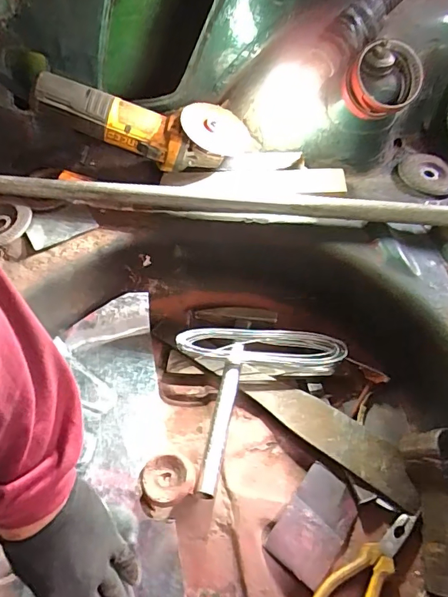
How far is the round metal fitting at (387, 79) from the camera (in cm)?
53.3
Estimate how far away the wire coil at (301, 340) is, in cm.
60.7
